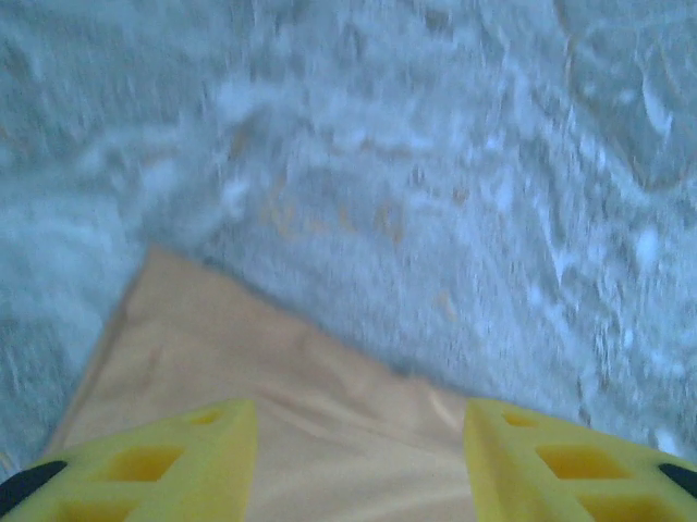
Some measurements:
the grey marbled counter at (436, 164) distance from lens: 7 inches
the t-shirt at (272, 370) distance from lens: 6 inches
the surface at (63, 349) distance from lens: 5 inches
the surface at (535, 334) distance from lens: 8 inches
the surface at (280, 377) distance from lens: 6 inches
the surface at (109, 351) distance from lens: 6 inches
